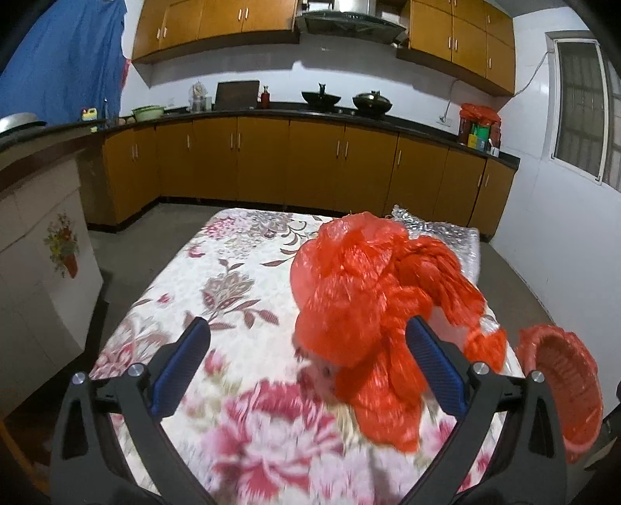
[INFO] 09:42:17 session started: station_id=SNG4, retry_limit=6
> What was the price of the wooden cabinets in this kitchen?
Cannot be determined from the photo.
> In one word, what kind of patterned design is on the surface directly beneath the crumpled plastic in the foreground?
Floral
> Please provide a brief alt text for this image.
A robotic gripper faces a crumpled red plastic bag on a flower-patterned table in a kitchen with wooden cabinets.
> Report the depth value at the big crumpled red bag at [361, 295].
~0.19 meters
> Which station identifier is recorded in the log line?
The recorded station identifier is SNG4.
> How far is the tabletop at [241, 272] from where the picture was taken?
~0.36 meters
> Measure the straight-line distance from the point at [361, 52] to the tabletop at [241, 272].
~2.22 meters
